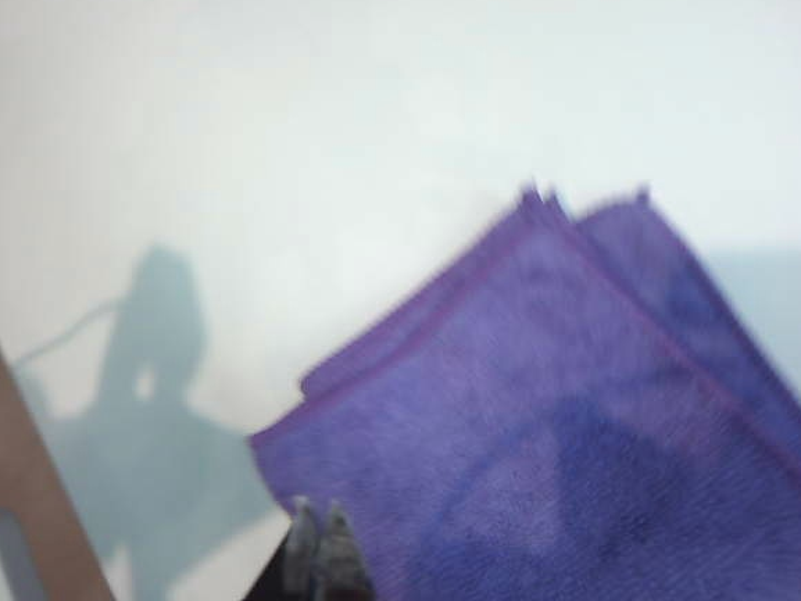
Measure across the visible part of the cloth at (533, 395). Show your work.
Real size ≈ 16.9 cm
Edge pixels: (303, 395), (794, 395)
Size in pixels = 794 − 303 = 491 px
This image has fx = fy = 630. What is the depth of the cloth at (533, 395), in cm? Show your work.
Distance from the camera = focal length × real size / size in pixels = 630 × 16.9 / 491 = 21.7 cm
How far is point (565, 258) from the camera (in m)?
0.214
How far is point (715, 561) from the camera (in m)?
0.176
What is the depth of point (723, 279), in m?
0.209
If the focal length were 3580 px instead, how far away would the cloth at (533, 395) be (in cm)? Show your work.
Distance from the camera = focal length × real size / size in pixels = 3580 × 16.9 / 491 = 123.2 cm
